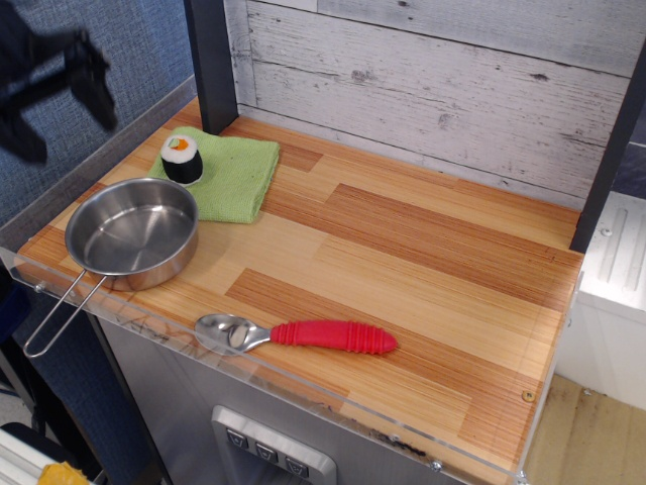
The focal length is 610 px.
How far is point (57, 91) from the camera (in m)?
0.383
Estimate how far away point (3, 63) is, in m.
0.352
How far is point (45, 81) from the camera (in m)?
0.380
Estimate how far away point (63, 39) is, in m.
0.364
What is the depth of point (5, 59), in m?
0.350
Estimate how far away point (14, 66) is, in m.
0.355
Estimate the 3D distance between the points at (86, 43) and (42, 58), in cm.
2.6
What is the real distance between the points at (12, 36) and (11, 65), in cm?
1.6
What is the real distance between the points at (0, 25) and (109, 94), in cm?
8.1
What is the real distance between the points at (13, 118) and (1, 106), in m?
0.019
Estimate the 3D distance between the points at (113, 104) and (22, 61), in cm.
7.1
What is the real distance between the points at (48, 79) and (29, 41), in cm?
2.4
